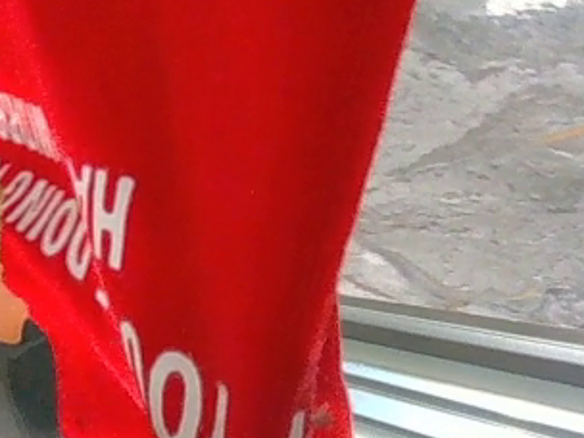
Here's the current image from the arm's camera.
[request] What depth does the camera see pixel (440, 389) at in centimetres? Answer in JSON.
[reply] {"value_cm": 27.3}
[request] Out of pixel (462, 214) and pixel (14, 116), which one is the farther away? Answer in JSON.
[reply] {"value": "pixel (462, 214)"}
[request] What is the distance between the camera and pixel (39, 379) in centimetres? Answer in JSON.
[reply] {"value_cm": 13.5}
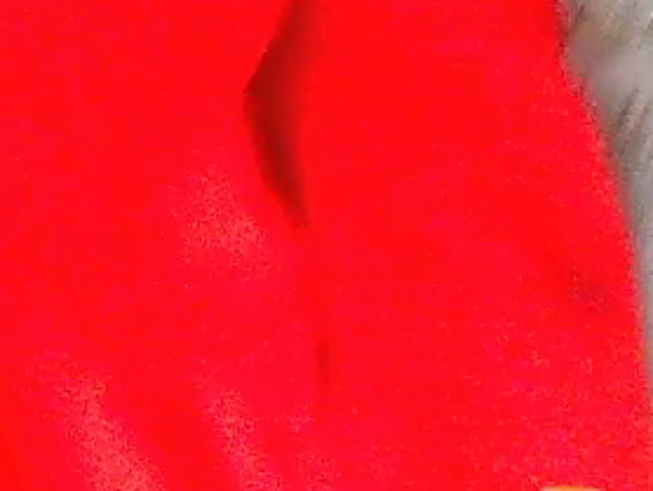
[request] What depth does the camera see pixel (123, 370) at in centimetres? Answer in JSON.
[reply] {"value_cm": 17.7}
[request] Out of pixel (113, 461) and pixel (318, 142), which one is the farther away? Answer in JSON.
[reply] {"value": "pixel (113, 461)"}
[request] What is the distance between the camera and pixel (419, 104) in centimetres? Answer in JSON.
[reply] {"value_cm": 12.9}
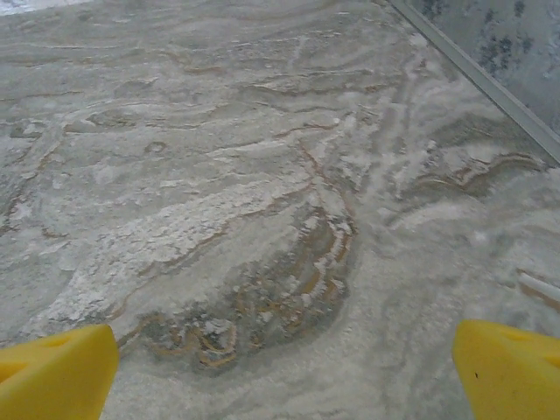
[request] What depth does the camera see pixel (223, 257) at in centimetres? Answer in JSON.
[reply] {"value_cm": 17.7}
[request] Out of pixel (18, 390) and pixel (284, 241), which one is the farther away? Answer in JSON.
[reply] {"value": "pixel (284, 241)"}
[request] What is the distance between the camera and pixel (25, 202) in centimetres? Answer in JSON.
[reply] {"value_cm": 20.7}
